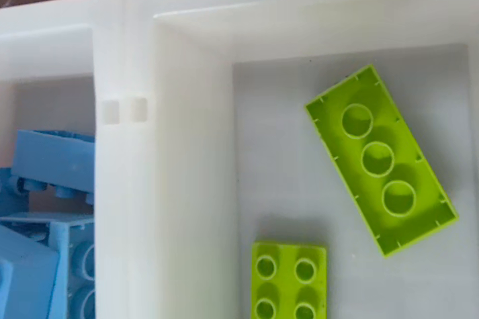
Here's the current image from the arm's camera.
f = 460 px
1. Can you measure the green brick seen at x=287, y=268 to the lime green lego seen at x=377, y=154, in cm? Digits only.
5.7
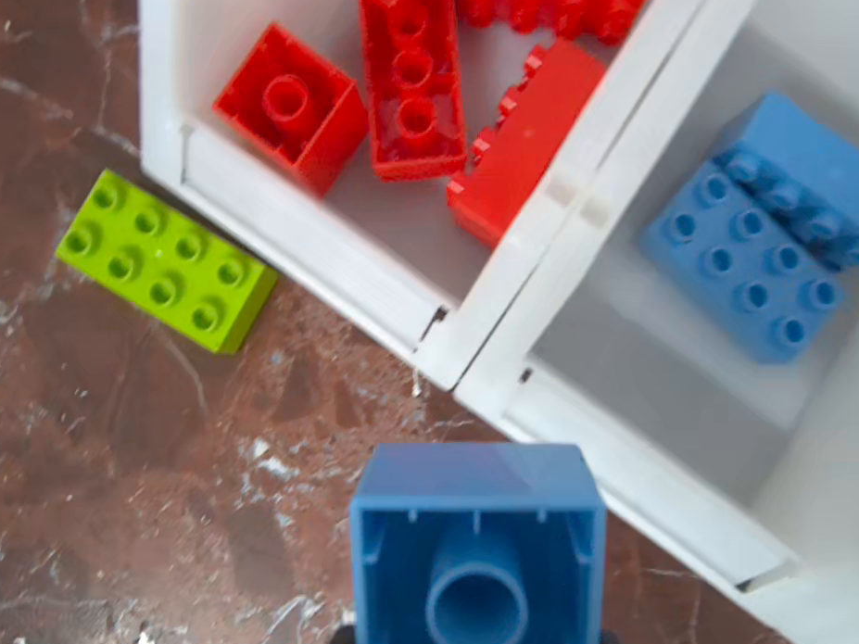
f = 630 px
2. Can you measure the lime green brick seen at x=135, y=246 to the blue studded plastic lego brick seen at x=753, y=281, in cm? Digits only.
20.4
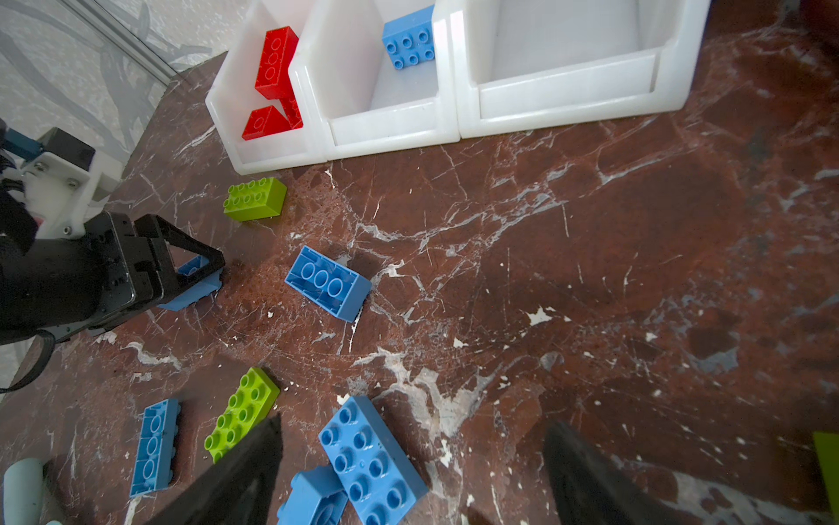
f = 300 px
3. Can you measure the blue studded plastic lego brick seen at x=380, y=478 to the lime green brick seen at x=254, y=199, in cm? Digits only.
26.0
